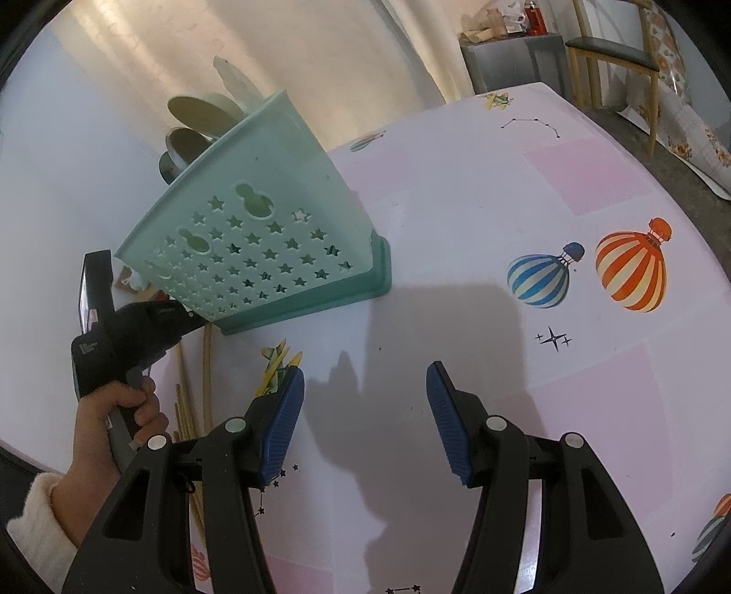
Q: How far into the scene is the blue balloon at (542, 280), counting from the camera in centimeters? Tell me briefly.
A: Looks like 15.8 cm.
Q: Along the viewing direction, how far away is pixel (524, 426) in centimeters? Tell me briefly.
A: I'd estimate 12.3 cm.
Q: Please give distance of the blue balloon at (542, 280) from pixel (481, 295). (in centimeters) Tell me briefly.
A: Roughly 4.4 cm.
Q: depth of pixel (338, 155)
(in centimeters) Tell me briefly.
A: Its depth is about 38.0 cm.
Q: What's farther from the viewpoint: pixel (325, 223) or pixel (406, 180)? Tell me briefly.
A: Pixel (406, 180) sits farther back.
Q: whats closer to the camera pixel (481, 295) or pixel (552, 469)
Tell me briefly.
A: It looks like pixel (552, 469) is nearer.
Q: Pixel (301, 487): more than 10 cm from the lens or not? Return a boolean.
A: true
